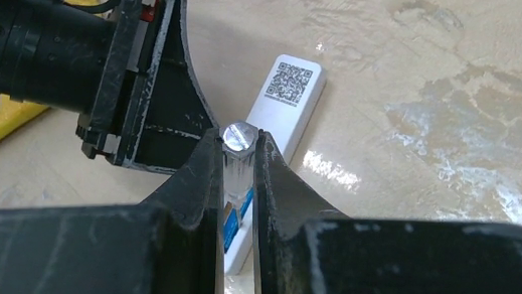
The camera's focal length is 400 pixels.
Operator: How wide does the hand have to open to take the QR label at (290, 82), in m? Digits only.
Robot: 0.025
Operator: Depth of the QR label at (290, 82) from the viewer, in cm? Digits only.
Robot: 27.2
